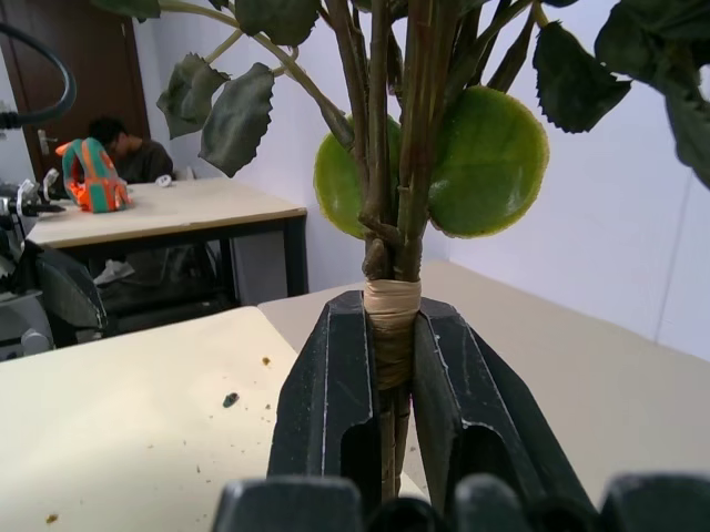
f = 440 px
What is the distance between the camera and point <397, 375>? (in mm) 87
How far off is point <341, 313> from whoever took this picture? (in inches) 3.4
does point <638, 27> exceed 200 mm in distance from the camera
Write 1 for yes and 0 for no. 0
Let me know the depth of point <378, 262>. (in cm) 8.8
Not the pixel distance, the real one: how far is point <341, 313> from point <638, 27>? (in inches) 3.1
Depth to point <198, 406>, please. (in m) 0.451
